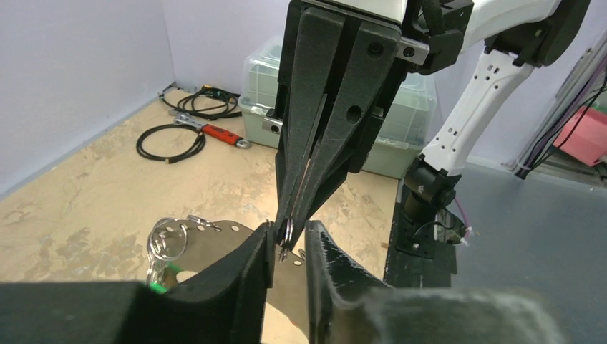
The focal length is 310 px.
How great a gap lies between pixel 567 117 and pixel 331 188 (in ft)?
2.398

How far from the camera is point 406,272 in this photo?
0.538 m

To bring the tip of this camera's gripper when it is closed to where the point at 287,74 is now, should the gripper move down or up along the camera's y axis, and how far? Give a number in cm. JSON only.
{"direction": "up", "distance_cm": 8.3}

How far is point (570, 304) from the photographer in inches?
20.51

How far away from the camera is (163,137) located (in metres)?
0.757

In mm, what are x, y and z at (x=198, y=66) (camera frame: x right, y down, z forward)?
(-337, -332, 939)

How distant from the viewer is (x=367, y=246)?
57.9cm

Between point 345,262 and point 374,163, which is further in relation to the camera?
point 374,163

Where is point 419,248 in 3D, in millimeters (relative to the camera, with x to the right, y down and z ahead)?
(210, 138, 576)

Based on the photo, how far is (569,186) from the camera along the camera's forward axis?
77.6 centimetres

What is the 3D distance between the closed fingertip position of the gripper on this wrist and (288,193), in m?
0.020

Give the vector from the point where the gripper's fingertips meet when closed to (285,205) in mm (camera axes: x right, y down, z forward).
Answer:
(-4, -8, 12)

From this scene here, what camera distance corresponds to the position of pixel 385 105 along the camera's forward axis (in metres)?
0.195

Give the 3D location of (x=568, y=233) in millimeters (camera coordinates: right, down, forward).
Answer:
(555, 126, 648)

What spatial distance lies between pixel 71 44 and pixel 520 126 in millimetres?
1035

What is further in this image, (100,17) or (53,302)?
(100,17)

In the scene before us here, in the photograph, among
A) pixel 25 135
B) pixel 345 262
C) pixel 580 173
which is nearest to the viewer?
pixel 345 262

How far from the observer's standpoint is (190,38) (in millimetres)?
887

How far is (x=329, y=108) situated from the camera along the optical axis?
0.167 meters

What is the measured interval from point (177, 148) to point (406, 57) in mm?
671

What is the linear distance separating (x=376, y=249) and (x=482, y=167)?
42.3 centimetres

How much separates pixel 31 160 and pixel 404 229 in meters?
0.776

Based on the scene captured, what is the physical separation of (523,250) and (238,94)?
832 millimetres

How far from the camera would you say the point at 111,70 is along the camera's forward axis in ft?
2.463

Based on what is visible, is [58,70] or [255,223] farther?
[58,70]

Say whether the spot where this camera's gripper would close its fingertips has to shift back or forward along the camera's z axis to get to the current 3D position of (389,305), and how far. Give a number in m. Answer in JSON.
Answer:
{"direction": "back", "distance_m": 0.116}

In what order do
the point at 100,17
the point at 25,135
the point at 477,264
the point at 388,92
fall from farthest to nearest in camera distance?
the point at 100,17 > the point at 25,135 > the point at 477,264 > the point at 388,92
